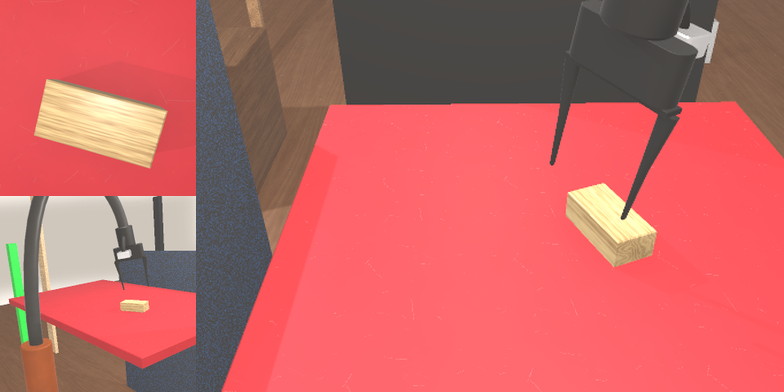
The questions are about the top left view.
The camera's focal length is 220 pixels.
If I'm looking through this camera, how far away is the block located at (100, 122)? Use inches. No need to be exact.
7
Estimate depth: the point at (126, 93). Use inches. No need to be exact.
8
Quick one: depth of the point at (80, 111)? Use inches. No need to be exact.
7
